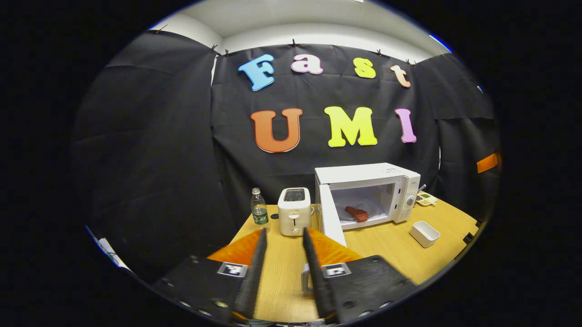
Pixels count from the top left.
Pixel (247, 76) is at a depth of 77.1 centimeters.
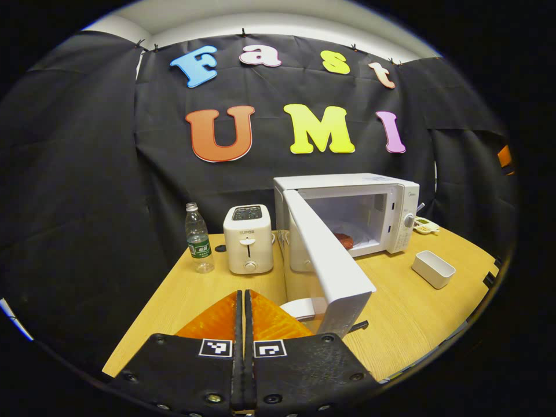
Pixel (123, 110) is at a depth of 47.4 centimeters.
